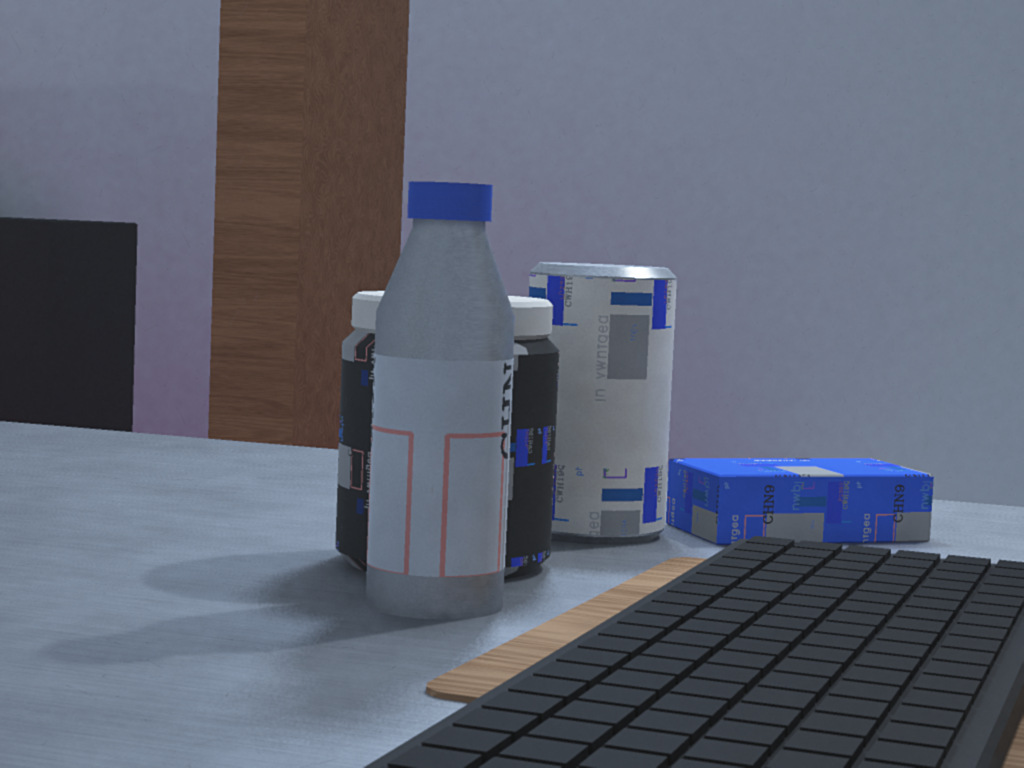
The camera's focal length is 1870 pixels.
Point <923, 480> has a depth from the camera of eighty-six centimetres.
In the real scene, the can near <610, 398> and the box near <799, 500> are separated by ten centimetres, point to point.
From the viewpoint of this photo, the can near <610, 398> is eighty-one centimetres away.
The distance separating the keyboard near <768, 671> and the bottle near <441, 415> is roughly seventeen centimetres.
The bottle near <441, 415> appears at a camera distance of sixty-five centimetres.
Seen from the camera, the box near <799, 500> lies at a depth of eighty-four centimetres.
